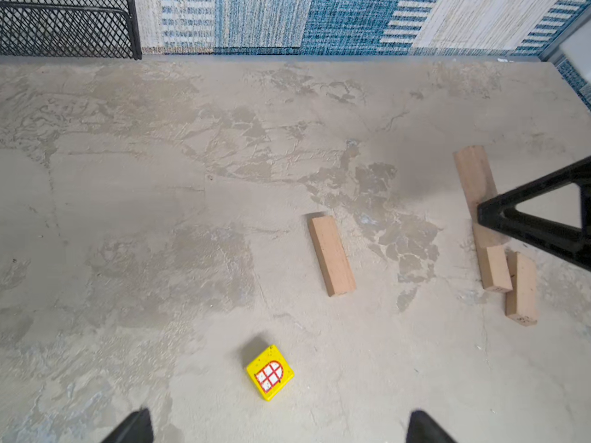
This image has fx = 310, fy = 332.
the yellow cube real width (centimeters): 2.9
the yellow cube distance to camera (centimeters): 24.5
